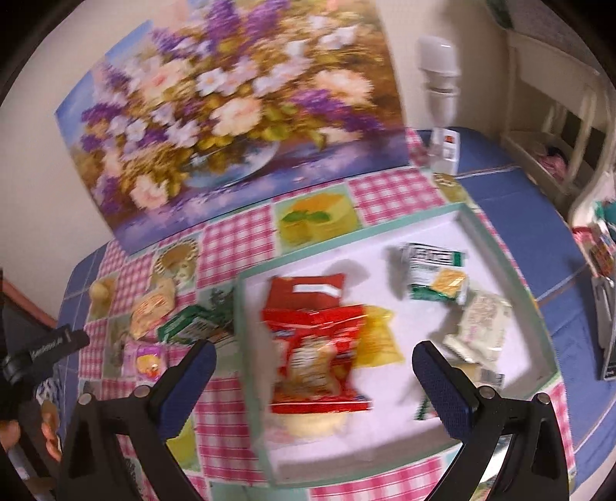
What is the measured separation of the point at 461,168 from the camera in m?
0.313

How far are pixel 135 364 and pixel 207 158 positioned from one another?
0.311m

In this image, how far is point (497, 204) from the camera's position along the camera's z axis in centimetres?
26.1

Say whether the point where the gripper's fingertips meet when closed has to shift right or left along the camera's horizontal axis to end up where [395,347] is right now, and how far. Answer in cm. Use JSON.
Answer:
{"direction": "right", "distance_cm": 6.2}

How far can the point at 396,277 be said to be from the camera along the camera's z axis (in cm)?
24.4

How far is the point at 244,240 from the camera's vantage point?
1.085 feet

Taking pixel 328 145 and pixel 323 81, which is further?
pixel 328 145

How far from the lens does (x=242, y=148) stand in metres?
0.305

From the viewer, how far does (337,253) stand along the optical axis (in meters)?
0.269

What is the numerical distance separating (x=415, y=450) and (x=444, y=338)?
0.361 feet

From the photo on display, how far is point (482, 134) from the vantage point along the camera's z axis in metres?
0.359

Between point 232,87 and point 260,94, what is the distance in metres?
0.043

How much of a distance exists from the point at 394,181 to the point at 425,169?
67 mm

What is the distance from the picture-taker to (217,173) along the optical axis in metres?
0.327

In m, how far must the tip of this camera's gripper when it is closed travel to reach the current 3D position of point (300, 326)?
0.024

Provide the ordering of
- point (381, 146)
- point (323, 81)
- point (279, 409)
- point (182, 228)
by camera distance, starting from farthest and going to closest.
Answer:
point (182, 228)
point (381, 146)
point (323, 81)
point (279, 409)

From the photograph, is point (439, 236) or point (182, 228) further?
point (182, 228)

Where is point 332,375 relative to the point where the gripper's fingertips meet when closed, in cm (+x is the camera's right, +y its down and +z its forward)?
(1.2, 3.1, 1.5)

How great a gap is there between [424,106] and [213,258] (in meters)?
0.485

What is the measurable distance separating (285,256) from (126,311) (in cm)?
32.2

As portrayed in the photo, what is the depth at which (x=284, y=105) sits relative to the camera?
0.269m

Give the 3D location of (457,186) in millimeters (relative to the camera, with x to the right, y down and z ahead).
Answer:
(221, -129, 294)

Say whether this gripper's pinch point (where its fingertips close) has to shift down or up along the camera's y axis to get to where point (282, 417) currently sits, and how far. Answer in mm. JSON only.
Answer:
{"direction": "down", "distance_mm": 77}

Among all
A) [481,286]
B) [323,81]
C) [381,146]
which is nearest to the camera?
[481,286]

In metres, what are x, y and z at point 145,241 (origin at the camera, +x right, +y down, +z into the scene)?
(-0.337, -0.060, 0.390)

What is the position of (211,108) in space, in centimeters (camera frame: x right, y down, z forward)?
(-14.3, -23.3, 25.6)

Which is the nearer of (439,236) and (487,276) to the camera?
(487,276)
